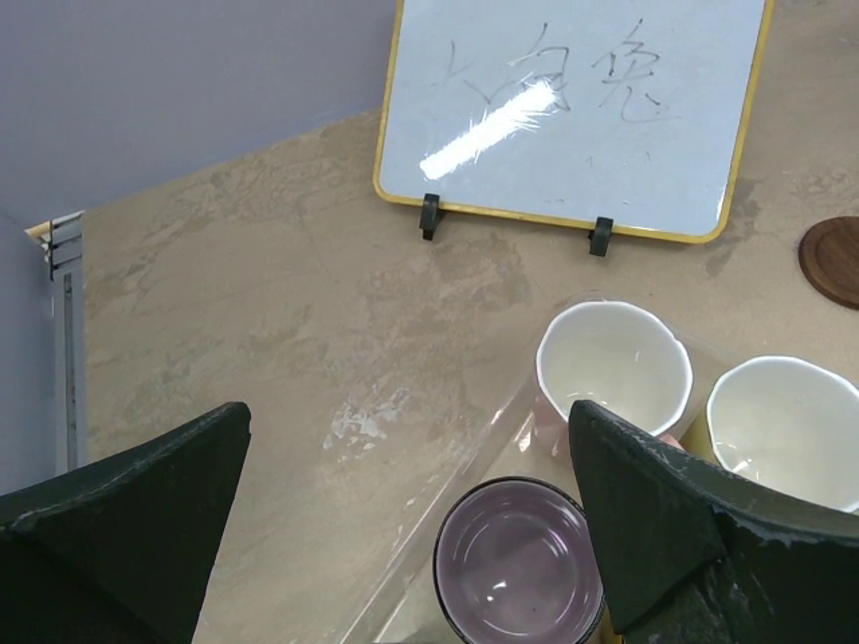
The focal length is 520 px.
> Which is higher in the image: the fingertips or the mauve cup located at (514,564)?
The fingertips.
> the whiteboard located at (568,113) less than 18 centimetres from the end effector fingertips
Nope.
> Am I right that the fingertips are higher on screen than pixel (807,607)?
Yep.
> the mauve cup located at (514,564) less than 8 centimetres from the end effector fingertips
Nope.
